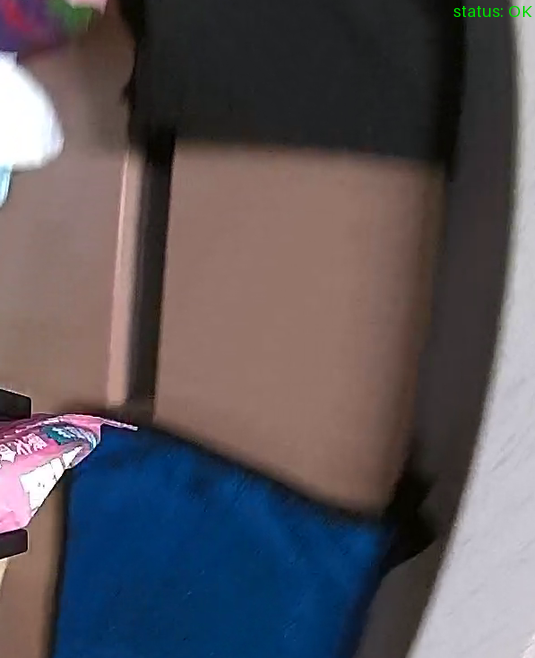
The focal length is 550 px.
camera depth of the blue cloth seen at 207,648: 10.3 inches.
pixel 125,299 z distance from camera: 11.2 inches.
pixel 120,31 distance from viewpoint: 10.5 inches.
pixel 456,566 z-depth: 7.6 inches.
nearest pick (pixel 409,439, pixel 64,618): Pixel 409,439.
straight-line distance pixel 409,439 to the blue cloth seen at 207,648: 6.3 inches.
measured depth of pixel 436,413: 8.8 inches.
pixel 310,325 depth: 9.5 inches.
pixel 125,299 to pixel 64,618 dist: 8.3 inches.
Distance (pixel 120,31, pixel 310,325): 7.5 inches.
